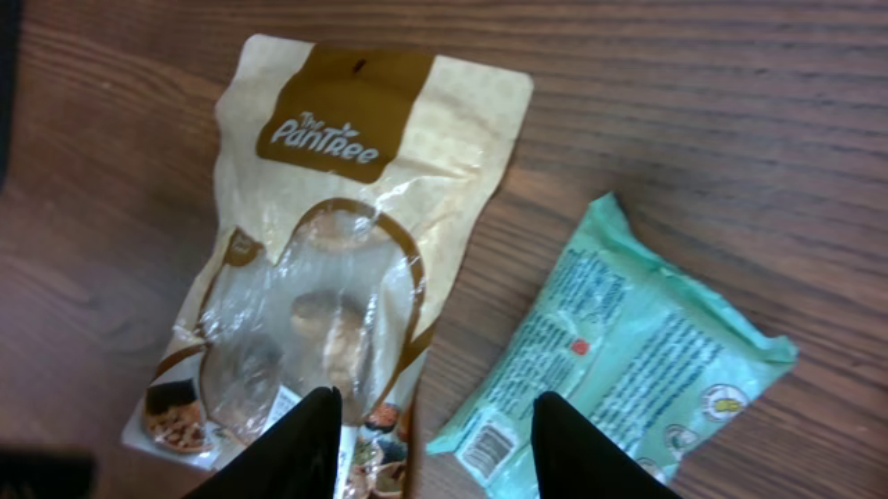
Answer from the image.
the mint-green packet left-right relation to gripper:
Right
the mint-green packet forward separation from the fingertips along the gripper's axis:
5 centimeters
